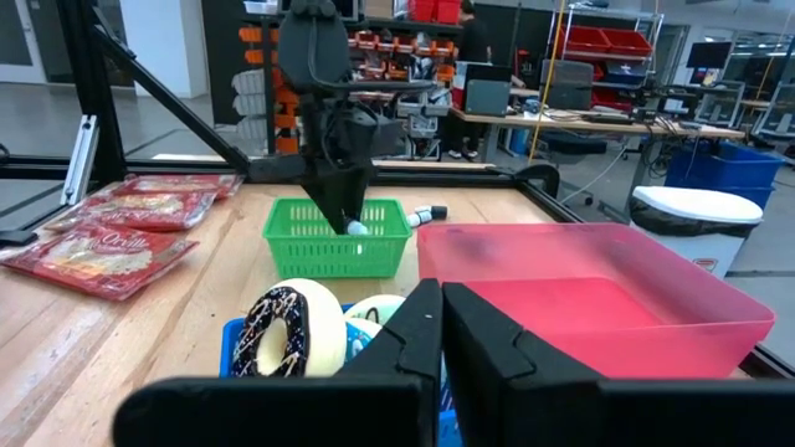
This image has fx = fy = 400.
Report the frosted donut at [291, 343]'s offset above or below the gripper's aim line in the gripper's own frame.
Down: 3.2 in.
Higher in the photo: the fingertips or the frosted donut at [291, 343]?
The fingertips.
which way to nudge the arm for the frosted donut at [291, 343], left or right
Left.
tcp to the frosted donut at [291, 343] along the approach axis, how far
3.4 in.
